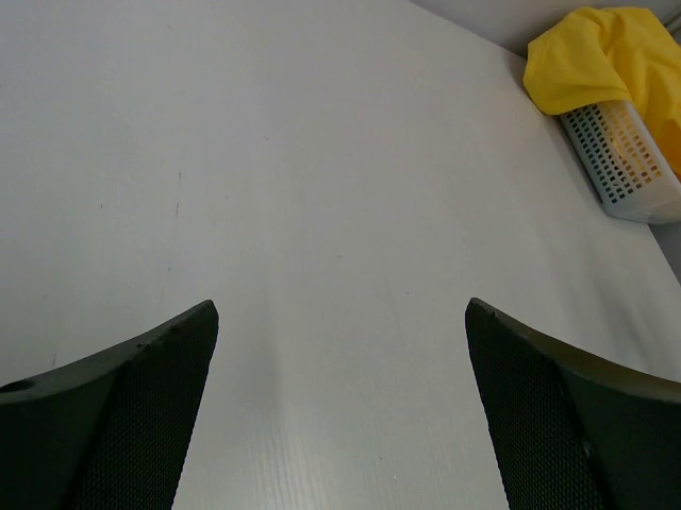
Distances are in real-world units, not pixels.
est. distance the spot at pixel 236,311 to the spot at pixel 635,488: 9.3 inches
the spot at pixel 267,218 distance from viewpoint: 12.5 inches
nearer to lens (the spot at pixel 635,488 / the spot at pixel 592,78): the spot at pixel 635,488
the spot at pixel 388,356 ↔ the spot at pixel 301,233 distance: 4.6 inches
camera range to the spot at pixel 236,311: 10.8 inches
